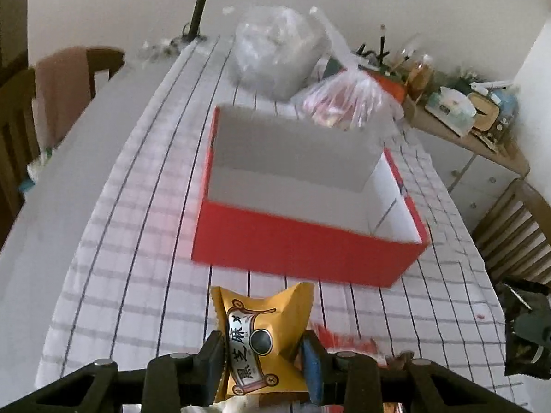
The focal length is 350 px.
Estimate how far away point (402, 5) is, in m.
0.85
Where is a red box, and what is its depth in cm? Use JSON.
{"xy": [300, 200], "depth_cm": 53.9}
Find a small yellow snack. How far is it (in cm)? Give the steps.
Position in the image: (262, 331)
Edge pixels: (262, 298), (267, 392)
Span in the image = sqrt((267 - 262)^2 + (392 - 298)^2) = 94 px
Real span: about 3.9 cm
Distance from the camera = focal length * real span / span in the image = 350 * 3.9 / 94 = 14.5 cm
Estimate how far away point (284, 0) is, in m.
0.86
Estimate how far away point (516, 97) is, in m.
1.03
